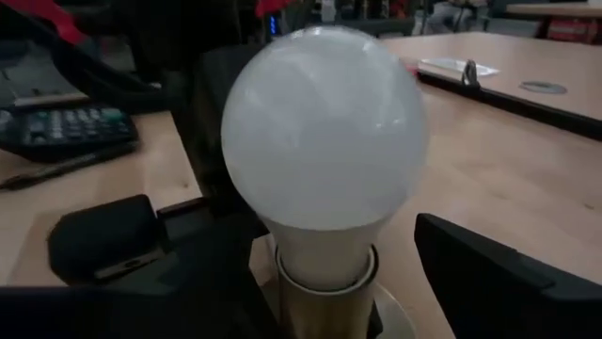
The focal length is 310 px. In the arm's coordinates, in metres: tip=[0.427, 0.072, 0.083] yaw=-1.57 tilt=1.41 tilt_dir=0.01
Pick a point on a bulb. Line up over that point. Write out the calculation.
Bulb: at (319, 132)
Where the gripper would land: (332, 222)
Offset right in the image ≈ -0.005 m
Offset up in the image ≈ -0.017 m (as if seen from straight overhead; perspective puts the point's pixel above the landing spot)
Image right, in the arm's axes = (cos(yaw), sin(yaw)) = (cos(-1.57), sin(-1.57)) = (0.001, -1.000)
Image up, in the arm's axes = (-sin(yaw), cos(yaw)) = (1.000, 0.001)
Move = offset right * image right + offset up * image up = -0.005 * (0.001, -1.000) + (-0.017) * (1.000, 0.001) = (-0.017, 0.005) m
Goal = tip + move = (0.427, 0.072) + (-0.017, 0.005) = (0.410, 0.077) m
Length of the move = sqrt((-0.017)^2 + 0.005^2) = 0.018 m
Lined up to begin with (within 0.02 m)? 0.018 < 0.02, so yes
